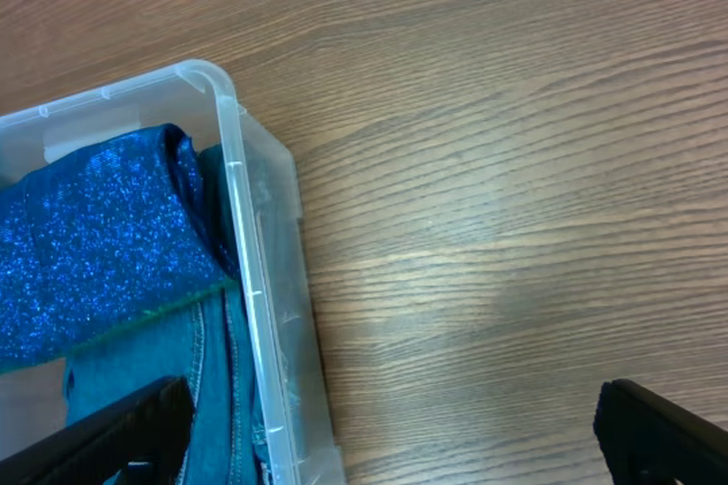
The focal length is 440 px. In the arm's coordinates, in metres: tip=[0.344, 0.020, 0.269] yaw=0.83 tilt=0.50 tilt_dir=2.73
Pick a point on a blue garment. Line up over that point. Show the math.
Blue garment: at (93, 251)
Spot straight below the gripper: (453, 295)
Gap right in the image ≈ -0.236 m
Gap up in the image ≈ 0.035 m
Image right, in the arm's axes = (cos(yaw), sin(yaw)) = (cos(0.83), sin(0.83)) = (0.675, 0.738)
Image up, in the arm's axes = (-sin(yaw), cos(yaw)) = (-0.738, 0.675)
Move = gap right × image right + gap up × image up = -0.236 × (0.675, 0.738) + 0.035 × (-0.738, 0.675) = (-0.185, -0.151) m
New position = tip + move = (0.344, 0.020) + (-0.185, -0.151) = (0.159, -0.131) m
Distance to move = √((-0.185)² + (-0.151)²) = 0.239 m
Lined up before the move (within 0.02 m)? 0.239 ≥ 0.02, so no
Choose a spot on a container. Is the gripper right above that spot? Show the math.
Container: at (179, 94)
Spot straight below the gripper: (453, 295)
Gap right in the image ≈ -0.183 m
Gap up in the image ≈ 0.143 m
Image right, in the arm's axes = (cos(yaw), sin(yaw)) = (cos(0.83), sin(0.83)) = (0.675, 0.738)
Image up, in the arm's axes = (-sin(yaw), cos(yaw)) = (-0.738, 0.675)
Move = gap right × image right + gap up × image up = -0.183 × (0.675, 0.738) + 0.143 × (-0.738, 0.675) = (-0.229, -0.039) m
New position = tip + move = (0.344, 0.020) + (-0.229, -0.039) = (0.115, -0.019) m
Distance to move = √((-0.229)² + (-0.039)²) = 0.232 m
Lined up (within 0.02 m)? 0.232 ≥ 0.02, so no
